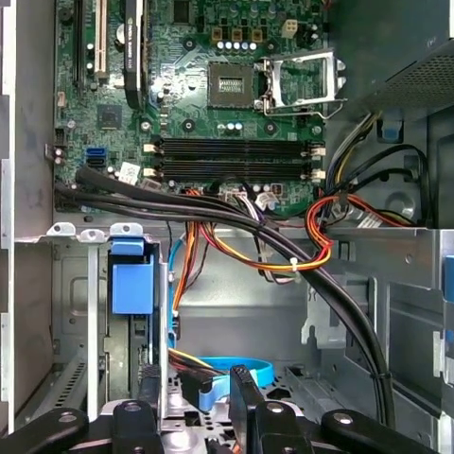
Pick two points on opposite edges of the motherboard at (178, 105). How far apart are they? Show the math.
True size ~ 24.1 cm
Edge pixels: (55, 103), (321, 108)
Size in the image = sqrt((321 - 55)**2 + (108 - 103)**2) = 266 px
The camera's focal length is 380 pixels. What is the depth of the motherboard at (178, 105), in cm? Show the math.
Depth = focal length * true size / size in the image = 380 * 24.1 / 266 = 34.4 cm
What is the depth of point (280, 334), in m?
0.36
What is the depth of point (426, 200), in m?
0.35
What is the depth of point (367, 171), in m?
0.36
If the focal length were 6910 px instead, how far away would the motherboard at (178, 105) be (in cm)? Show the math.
Depth = focal length * true size / size in the image = 6910 * 24.1 / 266 = 626.1 cm
